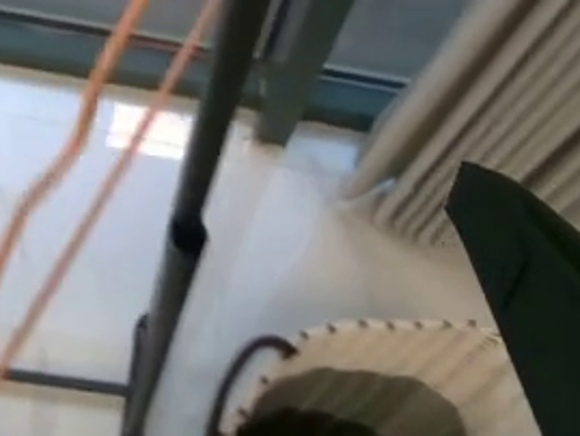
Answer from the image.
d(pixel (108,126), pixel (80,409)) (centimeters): 54
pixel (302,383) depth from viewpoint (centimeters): 95
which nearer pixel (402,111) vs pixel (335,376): pixel (335,376)
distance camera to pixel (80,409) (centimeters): 109
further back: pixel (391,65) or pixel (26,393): pixel (391,65)
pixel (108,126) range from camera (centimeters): 133
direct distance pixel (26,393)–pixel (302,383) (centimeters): 46
